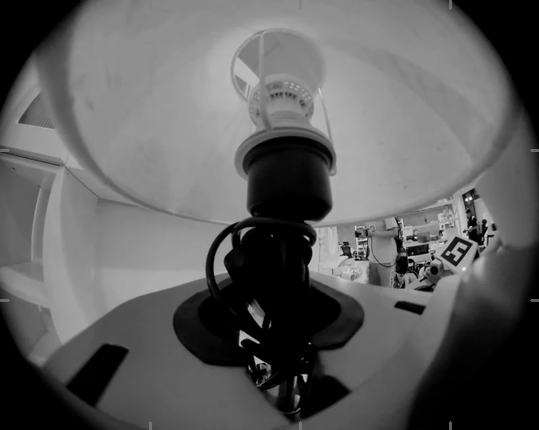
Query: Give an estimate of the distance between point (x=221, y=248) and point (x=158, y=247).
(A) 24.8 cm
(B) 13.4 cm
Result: A
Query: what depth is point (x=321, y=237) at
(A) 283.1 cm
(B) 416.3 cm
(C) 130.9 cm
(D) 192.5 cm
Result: C
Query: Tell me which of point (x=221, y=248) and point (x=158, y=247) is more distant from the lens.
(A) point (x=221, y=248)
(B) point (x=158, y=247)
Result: A
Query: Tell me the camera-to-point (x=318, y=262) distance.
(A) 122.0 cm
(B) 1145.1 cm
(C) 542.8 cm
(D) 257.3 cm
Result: A
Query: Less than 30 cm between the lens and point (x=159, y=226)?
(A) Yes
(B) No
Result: B
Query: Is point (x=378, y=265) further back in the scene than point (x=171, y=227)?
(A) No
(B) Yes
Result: B
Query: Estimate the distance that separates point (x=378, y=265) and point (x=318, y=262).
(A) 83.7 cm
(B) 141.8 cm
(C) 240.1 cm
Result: A
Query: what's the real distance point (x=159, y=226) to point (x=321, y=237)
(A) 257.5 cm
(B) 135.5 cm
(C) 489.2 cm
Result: B
